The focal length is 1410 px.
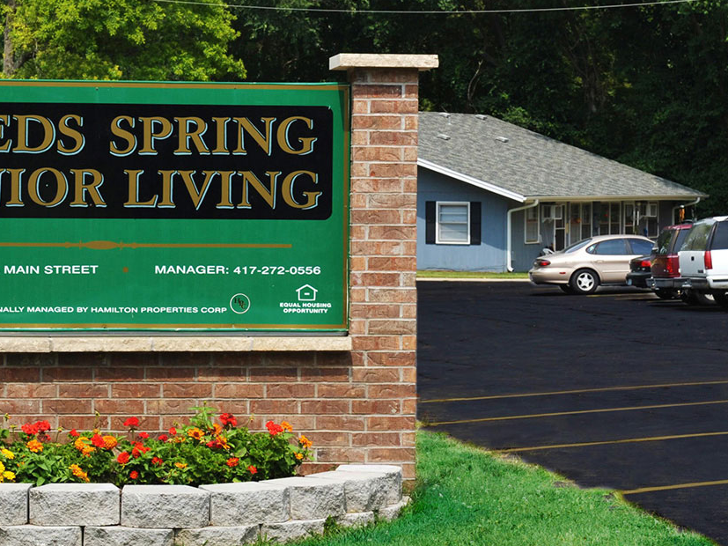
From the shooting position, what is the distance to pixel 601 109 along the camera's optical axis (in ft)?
209

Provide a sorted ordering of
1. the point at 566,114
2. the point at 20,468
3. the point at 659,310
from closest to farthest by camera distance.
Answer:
the point at 20,468 < the point at 659,310 < the point at 566,114

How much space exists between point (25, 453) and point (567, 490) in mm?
3711

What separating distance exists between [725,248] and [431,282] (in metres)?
14.4

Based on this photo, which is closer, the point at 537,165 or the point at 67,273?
the point at 67,273

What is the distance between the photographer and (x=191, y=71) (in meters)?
55.2

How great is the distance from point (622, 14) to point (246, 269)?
51.9 metres

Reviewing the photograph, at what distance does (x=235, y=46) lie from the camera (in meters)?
64.5

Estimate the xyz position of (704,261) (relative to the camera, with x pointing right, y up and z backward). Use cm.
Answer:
(691, 24, -2838)

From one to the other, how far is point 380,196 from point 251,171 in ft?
2.81

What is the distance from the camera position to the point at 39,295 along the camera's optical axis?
9.07 metres

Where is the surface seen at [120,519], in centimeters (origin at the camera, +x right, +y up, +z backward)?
(-138, -139, -796)

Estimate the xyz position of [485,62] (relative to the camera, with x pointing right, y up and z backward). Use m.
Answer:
(5.74, 9.91, -66.35)

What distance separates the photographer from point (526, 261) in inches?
1912

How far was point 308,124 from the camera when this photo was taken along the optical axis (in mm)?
9153

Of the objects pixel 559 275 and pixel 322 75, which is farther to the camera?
pixel 322 75

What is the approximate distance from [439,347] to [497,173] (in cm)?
2774

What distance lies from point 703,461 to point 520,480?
1.69 m

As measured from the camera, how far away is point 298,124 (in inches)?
360

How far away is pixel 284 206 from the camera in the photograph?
9.16 meters

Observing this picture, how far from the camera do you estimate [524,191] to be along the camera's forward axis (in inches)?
1867

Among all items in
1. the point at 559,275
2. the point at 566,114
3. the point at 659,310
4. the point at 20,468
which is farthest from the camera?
the point at 566,114

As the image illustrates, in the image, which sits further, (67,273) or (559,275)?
(559,275)
